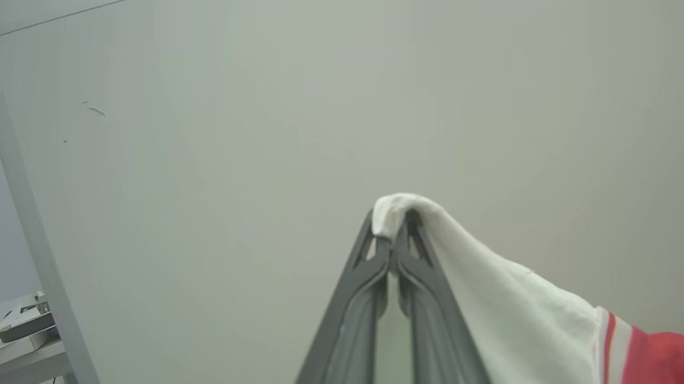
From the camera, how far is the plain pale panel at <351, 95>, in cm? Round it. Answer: 53 centimeters.
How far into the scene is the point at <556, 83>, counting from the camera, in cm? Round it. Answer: 53 centimeters.
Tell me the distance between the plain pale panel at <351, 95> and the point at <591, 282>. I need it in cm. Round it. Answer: 50 centimeters.
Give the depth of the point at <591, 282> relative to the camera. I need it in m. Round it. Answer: 0.51 meters.
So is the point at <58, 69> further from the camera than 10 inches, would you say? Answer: Yep.
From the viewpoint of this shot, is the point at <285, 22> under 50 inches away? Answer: Yep.
